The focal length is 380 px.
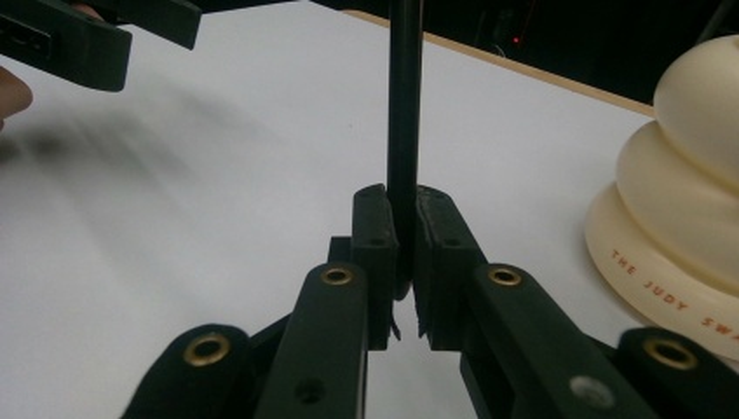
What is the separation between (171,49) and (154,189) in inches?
8.75

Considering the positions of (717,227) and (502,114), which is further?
(502,114)

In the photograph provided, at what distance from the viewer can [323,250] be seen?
177 mm

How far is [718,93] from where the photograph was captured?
118 millimetres

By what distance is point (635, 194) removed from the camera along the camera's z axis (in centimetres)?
14.9

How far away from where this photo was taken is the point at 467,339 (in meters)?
0.07

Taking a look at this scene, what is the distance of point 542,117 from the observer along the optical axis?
31.1cm

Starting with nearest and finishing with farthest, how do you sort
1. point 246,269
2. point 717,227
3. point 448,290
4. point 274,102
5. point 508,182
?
point 448,290
point 717,227
point 246,269
point 508,182
point 274,102

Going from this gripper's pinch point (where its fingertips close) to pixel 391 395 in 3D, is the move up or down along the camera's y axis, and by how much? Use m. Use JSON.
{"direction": "down", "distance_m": 0.057}

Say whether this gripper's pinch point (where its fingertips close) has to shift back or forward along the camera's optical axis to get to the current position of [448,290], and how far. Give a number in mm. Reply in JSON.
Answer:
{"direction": "back", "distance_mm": 40}

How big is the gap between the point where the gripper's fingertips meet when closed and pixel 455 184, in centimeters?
12.4

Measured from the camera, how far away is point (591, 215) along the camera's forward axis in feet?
0.59

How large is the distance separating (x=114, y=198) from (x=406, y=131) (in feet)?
0.59

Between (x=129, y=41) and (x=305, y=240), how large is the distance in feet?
0.34

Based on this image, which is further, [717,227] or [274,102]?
[274,102]

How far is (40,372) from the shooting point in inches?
4.90

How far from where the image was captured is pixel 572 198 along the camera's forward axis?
0.741 feet

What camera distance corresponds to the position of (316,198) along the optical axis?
0.679 feet

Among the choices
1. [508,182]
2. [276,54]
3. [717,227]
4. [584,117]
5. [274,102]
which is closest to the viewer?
[717,227]

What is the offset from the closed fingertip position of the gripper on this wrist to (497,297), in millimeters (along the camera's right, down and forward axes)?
(12, 7, -52)

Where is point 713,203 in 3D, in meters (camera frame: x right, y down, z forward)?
(0.113, -0.002, 0.123)

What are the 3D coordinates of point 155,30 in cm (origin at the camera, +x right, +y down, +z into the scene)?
(-11.9, -9.9, 21.0)

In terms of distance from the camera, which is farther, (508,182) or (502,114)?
(502,114)

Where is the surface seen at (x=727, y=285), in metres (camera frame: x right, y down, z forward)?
(0.122, 0.026, 0.128)

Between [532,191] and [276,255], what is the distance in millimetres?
155

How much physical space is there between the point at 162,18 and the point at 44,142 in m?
0.11

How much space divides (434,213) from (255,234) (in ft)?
0.40
